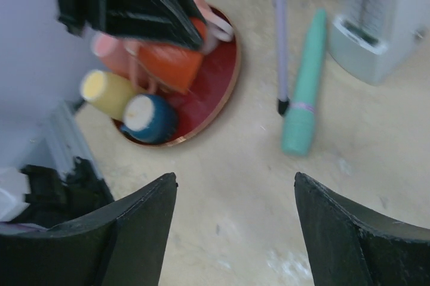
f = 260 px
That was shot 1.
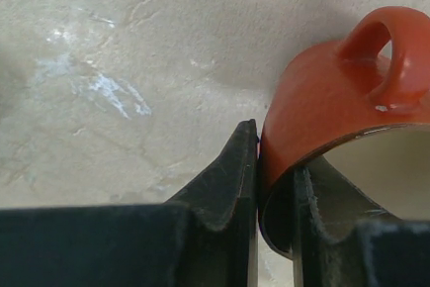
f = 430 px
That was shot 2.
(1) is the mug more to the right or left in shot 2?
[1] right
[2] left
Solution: 1
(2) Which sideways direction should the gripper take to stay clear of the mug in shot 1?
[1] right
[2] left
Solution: 1
